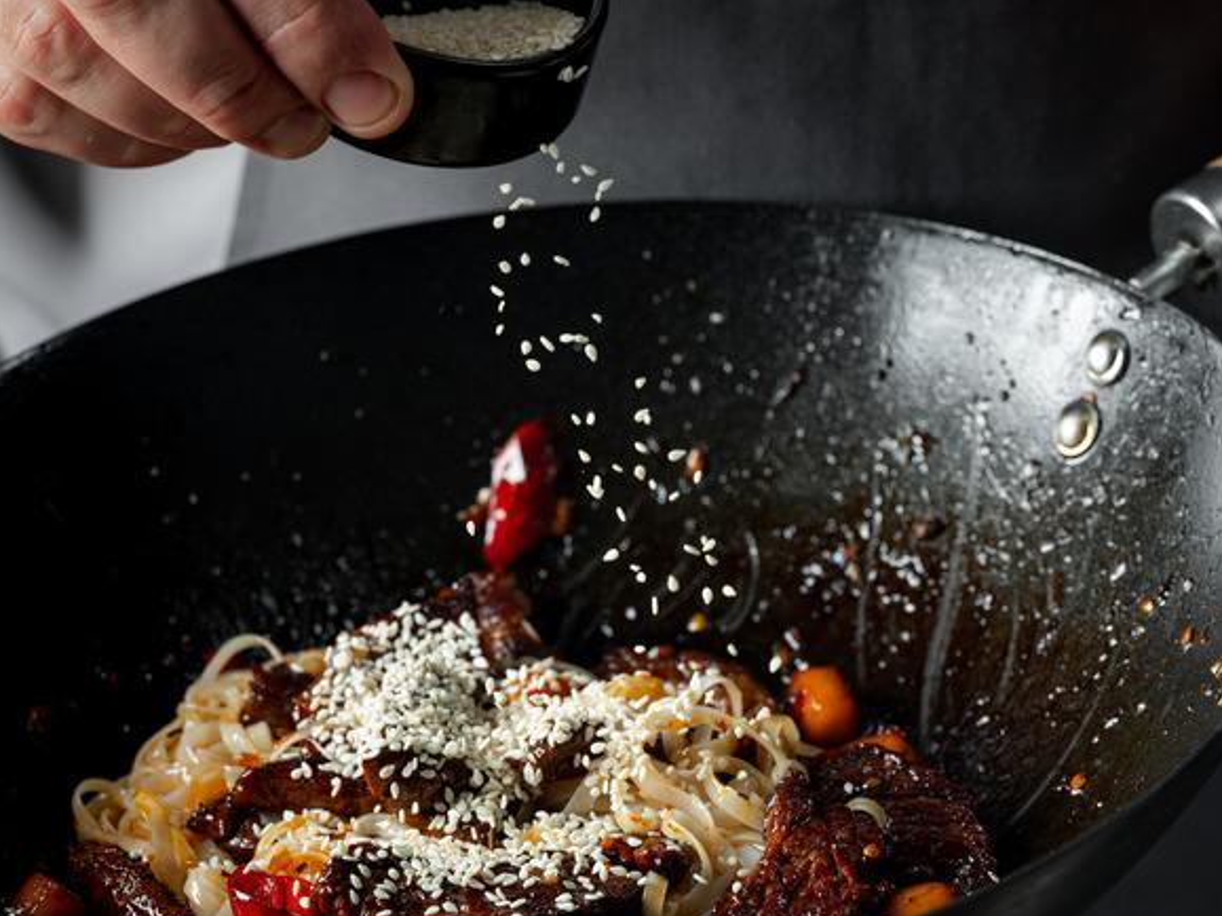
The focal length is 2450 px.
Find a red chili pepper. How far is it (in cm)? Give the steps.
Position in the image: (520, 494)
Opposite edges: (501, 570), (539, 421)
Size in the image = sqrt((539 - 501)^2 + (570 - 421)^2) = 154 px
Actual size ≈ 3.6 cm
Distance from the camera = focal length * actual size / size in the image = 2450 * 3.6 / 154 = 57.3 cm
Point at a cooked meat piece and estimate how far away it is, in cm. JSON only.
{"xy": [845, 855], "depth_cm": 47.8}
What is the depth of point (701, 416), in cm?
57.1
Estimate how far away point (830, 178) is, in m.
0.603
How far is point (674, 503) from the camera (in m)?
0.575
